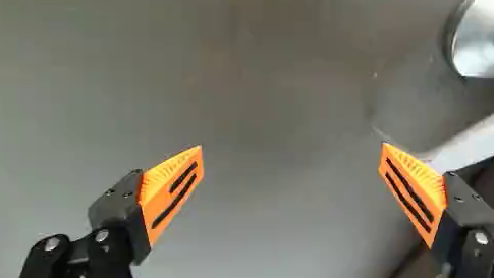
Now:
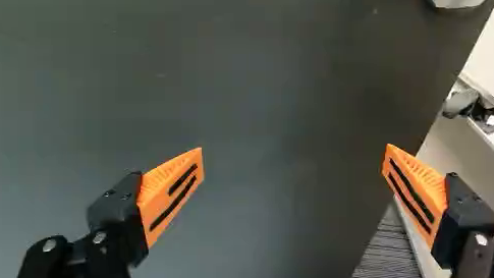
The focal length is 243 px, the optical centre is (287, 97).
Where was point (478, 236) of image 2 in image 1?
on the gripper
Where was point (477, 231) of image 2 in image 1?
on the gripper
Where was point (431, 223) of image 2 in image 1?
on the gripper
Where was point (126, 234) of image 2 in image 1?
on the gripper
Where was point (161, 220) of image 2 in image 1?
on the gripper
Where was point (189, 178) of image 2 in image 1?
on the gripper
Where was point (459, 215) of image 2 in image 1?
on the gripper
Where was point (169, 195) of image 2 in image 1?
on the gripper
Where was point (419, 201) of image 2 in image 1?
on the gripper
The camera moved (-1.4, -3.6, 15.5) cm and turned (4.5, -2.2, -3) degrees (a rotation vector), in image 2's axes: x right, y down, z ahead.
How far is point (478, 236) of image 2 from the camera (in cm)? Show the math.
Same point in image 1: it moves with the camera, so can't triangulate
Depth ≈ 10.5 cm
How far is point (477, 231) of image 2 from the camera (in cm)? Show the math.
Same point in image 1: it moves with the camera, so can't triangulate
Depth ≈ 11.0 cm
